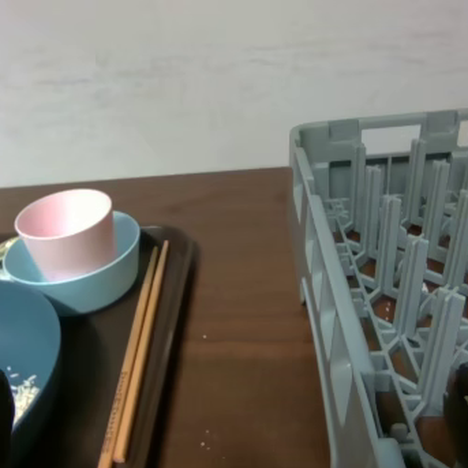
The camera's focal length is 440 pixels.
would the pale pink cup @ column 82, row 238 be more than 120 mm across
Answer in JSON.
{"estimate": false}
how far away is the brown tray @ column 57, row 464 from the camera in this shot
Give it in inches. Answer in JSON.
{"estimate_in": 10}
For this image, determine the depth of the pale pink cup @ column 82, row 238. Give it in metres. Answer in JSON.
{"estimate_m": 0.34}
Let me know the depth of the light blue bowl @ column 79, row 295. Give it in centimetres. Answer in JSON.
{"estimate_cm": 36}
